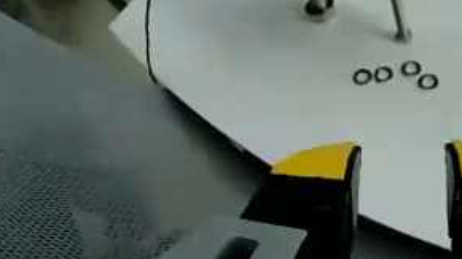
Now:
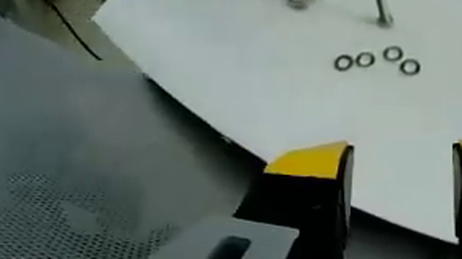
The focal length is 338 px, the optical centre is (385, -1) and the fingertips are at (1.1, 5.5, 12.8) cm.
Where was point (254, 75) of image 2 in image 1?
[271, 87]
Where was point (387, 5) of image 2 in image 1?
[406, 20]
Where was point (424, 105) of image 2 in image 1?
[441, 119]
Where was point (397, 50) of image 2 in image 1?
[415, 64]
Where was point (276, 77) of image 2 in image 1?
[294, 89]
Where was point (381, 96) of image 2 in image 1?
[399, 110]
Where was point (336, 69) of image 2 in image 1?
[354, 83]
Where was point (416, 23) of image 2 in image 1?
[434, 36]
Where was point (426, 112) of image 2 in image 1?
[443, 125]
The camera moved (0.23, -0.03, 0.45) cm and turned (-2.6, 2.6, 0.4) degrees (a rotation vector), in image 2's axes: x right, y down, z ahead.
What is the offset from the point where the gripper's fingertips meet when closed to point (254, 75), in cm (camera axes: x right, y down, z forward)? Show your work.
Same point in image 1: (271, 87)
Lens distortion: too large to triangulate
Estimated depth ≈ 32.6 cm
Right of the camera ≈ -13.6 cm
Down from the camera ≈ 7.9 cm
Offset = (right, down, depth) − fingertips = (-13.6, 7.9, 32.6) − (1.1, 5.5, 12.8) = (-14.7, 2.4, 19.8) cm
Between the fingers? no
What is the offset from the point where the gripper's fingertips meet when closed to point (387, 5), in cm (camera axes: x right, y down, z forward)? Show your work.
Same point in image 1: (406, 20)
Lens distortion: small
Without the rotation = (406, 20) rotated by (2.6, -2.6, -0.4) degrees = (391, 5)
Shift in x = 391 − 387 = 4 px, too small to triangulate
Estimated depth ≈ 33.7 cm
Right of the camera = (x − centre x) × depth ÷ focal length = (387 − 385) × 33.7 ÷ 338 = 0.2 cm
Down from the camera = (y − centre y) × depth ÷ focal length = (5 − (-1)) × 33.7 ÷ 338 = 0.6 cm
Offset = (right, down, depth) − fingertips = (0.2, 0.6, 33.7) − (1.1, 5.5, 12.8) = (-0.9, -4.9, 20.9) cm
Between the fingers? no
